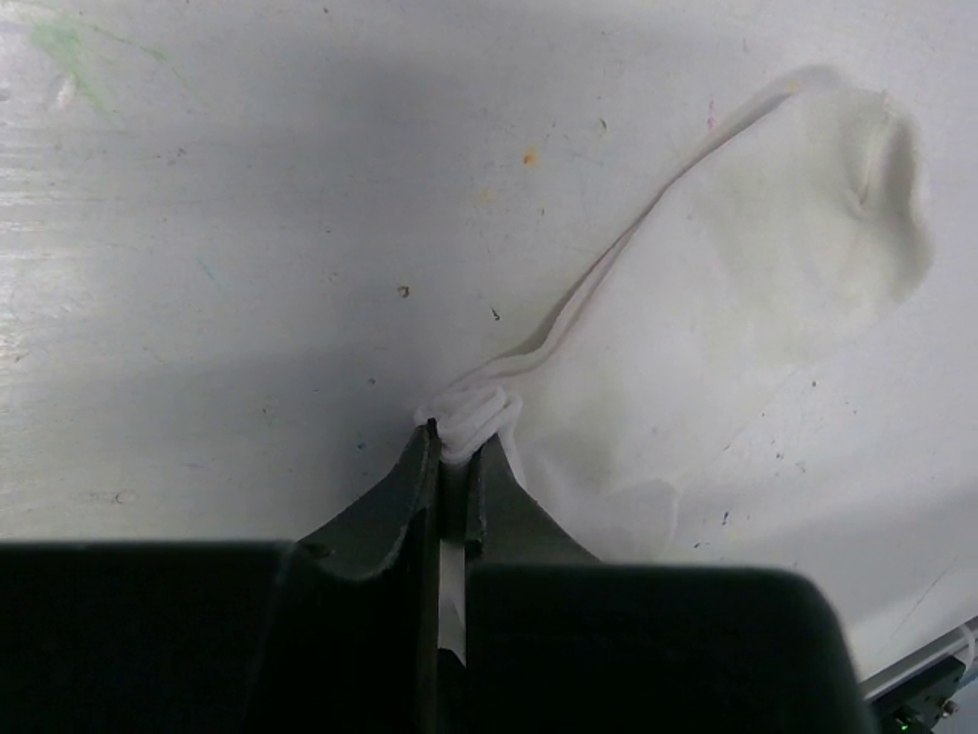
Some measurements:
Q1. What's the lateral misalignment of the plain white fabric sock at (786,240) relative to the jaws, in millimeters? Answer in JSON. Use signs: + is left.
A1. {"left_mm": -100}

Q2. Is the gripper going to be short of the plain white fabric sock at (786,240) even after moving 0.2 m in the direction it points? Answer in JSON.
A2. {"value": false}

